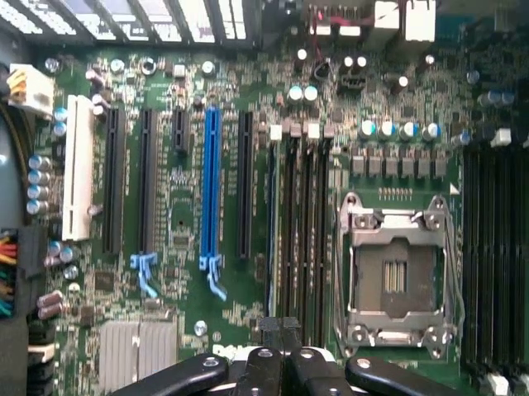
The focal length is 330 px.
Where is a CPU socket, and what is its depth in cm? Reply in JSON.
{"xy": [396, 276], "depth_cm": 20.4}
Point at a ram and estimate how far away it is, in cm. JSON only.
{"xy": [272, 223], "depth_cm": 20.3}
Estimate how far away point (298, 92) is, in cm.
20.0
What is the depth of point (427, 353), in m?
0.20
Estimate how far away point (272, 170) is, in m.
0.20
